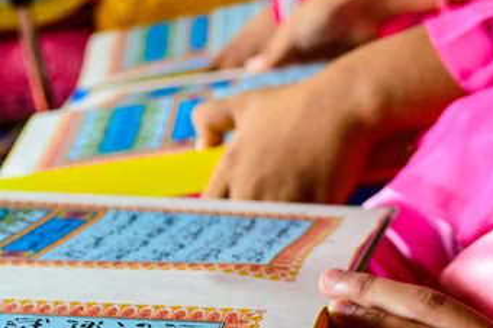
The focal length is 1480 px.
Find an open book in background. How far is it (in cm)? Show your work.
Location: (163, 47)
Edge pixels: (80, 73), (268, 2)
Span in the image = sqrt((268 - 80)^2 + (73 - 2)^2) = 201 px
True span: about 20.4 cm
Depth = focal length * true span / span in the image = 1480 * 20.4 / 201 = 150.2 cm
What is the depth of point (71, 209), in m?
0.954
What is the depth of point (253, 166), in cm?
100.1
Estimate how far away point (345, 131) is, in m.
1.002
